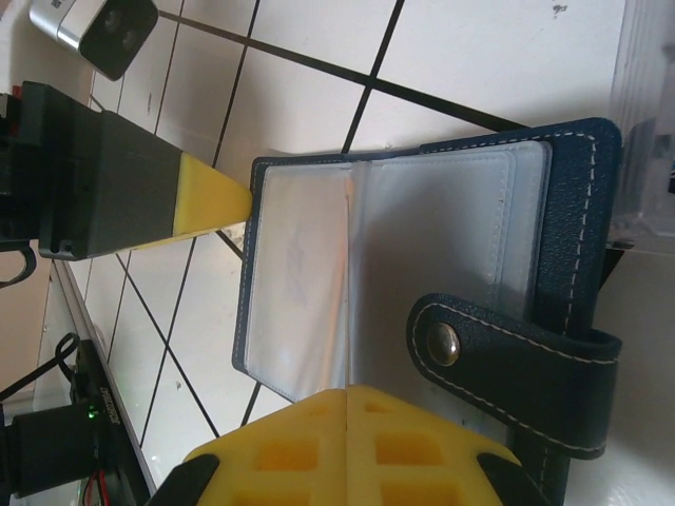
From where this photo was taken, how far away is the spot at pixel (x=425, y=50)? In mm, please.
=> 138 millimetres
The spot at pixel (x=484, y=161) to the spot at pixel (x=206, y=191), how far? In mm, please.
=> 121 millimetres
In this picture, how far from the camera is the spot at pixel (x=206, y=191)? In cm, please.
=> 17.9 centimetres
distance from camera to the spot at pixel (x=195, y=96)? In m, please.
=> 0.261 metres
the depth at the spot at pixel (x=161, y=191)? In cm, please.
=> 17.0 centimetres
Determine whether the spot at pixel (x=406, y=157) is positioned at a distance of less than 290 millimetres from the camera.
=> Yes
